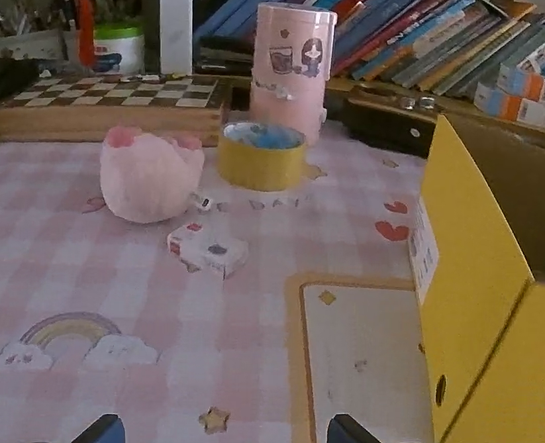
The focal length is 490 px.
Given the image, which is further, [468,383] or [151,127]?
[151,127]

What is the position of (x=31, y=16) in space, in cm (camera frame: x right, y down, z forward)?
(-40.1, -37.5, 74.0)

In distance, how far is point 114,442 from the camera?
0.108 meters

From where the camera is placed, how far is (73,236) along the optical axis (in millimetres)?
378

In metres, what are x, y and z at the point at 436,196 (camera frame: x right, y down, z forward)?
(0.117, -0.021, 0.342)

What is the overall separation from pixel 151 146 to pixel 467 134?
0.241 metres

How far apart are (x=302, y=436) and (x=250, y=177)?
0.275 m

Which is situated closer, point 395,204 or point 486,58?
point 395,204

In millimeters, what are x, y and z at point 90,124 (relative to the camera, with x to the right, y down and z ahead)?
(-204, -117, 534)

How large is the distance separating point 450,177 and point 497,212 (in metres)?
0.091

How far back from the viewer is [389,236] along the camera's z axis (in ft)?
1.385

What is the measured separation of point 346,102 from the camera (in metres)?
0.599

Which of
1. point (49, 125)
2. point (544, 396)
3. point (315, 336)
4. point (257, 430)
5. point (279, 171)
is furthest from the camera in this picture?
point (49, 125)

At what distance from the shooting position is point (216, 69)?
26.79 inches

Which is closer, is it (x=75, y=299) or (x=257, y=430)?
(x=257, y=430)

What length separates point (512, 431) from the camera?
0.220 metres

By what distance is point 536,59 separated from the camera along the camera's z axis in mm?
701

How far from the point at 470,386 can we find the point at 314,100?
0.398 metres

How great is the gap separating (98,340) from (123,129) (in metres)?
0.166

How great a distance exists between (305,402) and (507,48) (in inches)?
26.89

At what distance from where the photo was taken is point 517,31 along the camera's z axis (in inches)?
26.69

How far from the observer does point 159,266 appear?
1.154ft

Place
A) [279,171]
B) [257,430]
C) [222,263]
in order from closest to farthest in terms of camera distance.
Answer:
[257,430] → [222,263] → [279,171]
